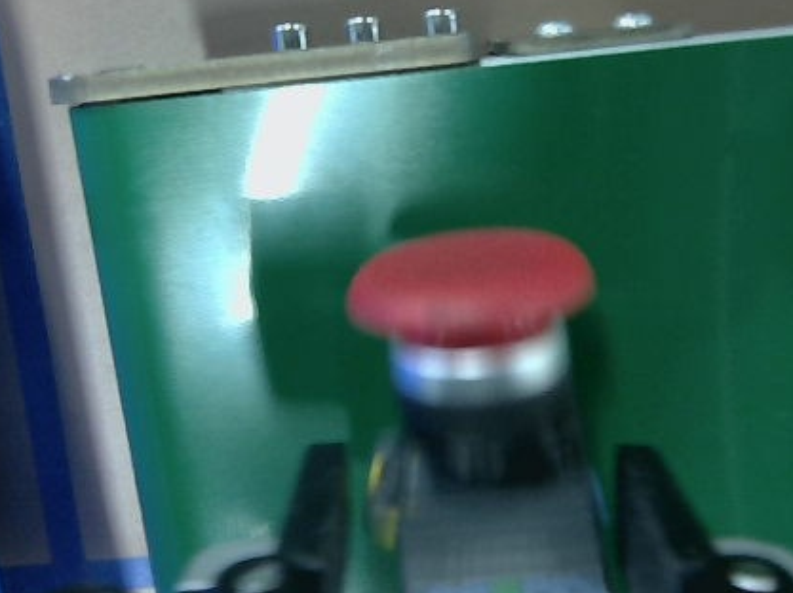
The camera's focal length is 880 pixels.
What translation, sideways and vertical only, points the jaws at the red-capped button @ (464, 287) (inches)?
Left 0.2 inches / up 1.5 inches

